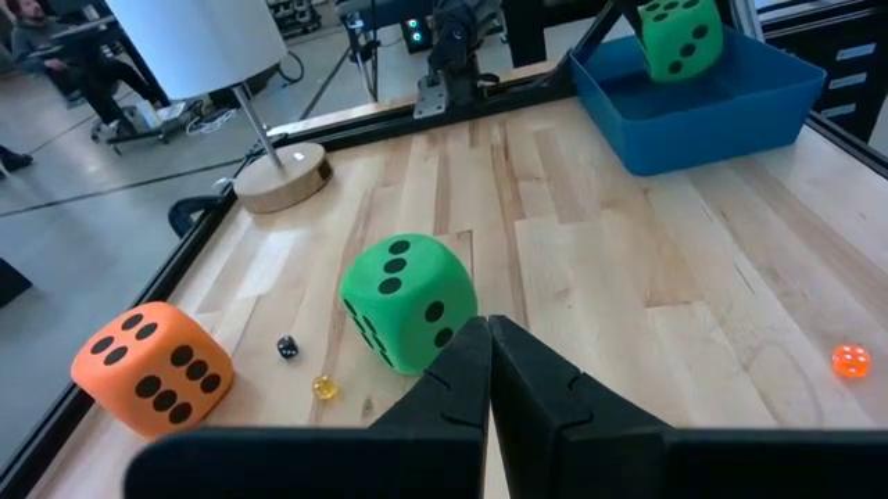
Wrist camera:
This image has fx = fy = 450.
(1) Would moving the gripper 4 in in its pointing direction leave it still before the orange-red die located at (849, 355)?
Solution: Yes.
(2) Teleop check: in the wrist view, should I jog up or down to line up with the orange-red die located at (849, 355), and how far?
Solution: 3.6 in down.
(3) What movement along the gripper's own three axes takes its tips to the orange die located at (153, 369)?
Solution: 8.9 in to the left, 5.3 in down, 7.0 in forward.
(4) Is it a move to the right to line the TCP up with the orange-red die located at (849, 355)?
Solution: Yes.
